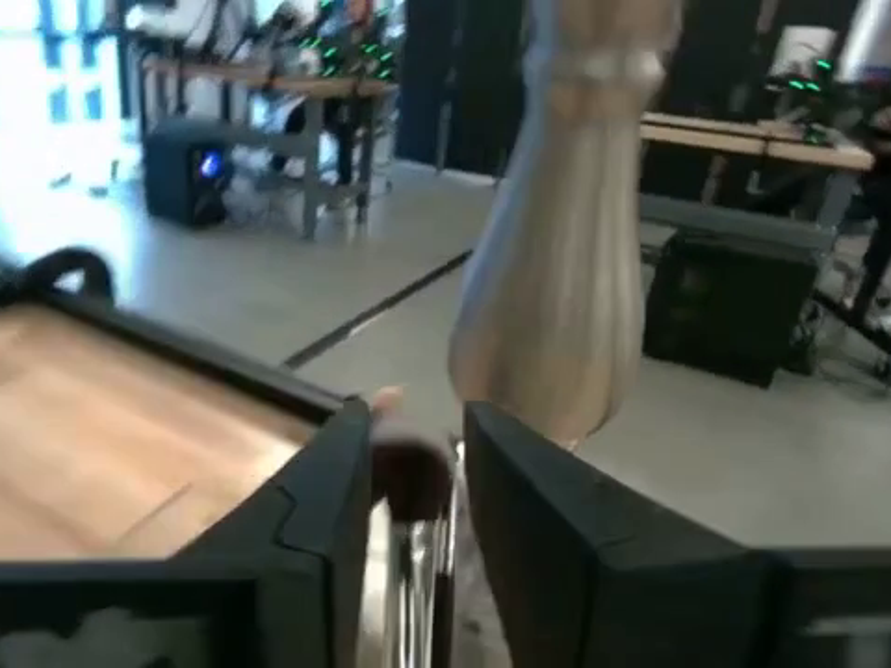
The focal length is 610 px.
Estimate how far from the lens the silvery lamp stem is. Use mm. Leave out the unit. 173
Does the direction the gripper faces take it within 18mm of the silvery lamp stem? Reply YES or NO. NO
